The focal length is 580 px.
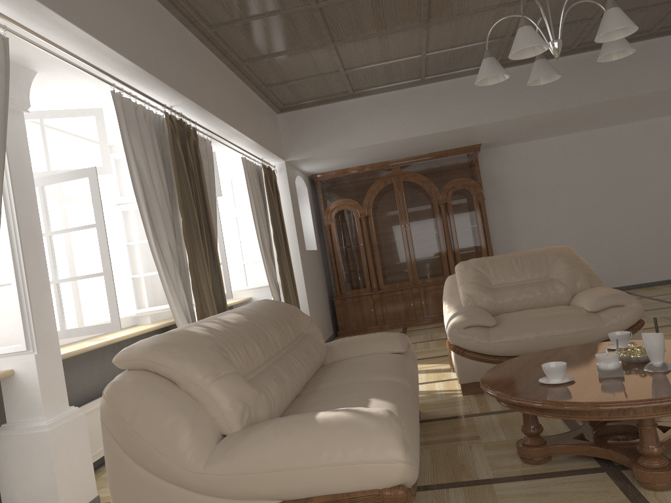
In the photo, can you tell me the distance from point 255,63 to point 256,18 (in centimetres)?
94

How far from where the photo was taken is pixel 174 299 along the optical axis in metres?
3.61

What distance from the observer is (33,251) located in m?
2.90

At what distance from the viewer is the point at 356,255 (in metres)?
8.10

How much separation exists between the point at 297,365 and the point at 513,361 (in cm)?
114

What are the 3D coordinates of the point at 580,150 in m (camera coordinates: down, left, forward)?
(-1.42, -3.46, 8.20)

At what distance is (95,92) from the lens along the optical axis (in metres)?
3.50

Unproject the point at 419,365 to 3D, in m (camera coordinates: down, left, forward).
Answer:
(1.04, -0.77, 5.30)

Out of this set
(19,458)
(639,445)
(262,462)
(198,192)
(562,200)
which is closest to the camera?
(262,462)

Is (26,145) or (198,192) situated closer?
(26,145)

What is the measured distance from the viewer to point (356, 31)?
4.77 meters

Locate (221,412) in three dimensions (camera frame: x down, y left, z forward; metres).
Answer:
(0.56, 0.39, 2.00)

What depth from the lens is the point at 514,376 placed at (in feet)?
9.03

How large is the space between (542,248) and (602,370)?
233 cm

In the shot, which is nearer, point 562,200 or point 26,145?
point 26,145

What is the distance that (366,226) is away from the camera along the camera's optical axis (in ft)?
26.4

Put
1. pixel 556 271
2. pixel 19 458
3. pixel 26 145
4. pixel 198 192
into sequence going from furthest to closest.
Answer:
pixel 556 271, pixel 198 192, pixel 26 145, pixel 19 458

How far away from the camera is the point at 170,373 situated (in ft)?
6.66

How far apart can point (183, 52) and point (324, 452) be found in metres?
3.10

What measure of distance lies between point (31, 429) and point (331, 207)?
18.8 feet

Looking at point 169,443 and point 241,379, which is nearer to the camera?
point 169,443

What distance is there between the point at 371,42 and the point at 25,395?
3864 millimetres

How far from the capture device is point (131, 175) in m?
3.32
